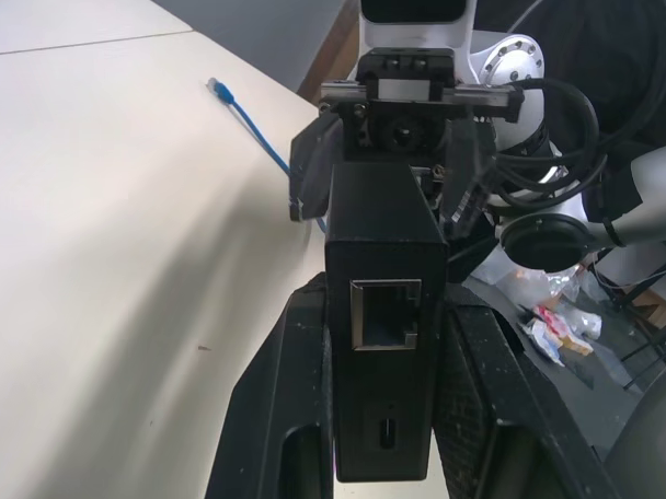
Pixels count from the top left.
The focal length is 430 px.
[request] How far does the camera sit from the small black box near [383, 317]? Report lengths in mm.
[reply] 74mm.
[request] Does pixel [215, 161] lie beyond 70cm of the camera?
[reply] No.
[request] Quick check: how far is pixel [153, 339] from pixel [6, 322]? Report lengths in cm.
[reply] 5.7cm.
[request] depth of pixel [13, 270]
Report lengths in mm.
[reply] 189mm.
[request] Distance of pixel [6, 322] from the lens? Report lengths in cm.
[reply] 17.1cm.
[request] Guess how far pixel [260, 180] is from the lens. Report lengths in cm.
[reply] 37.6cm.
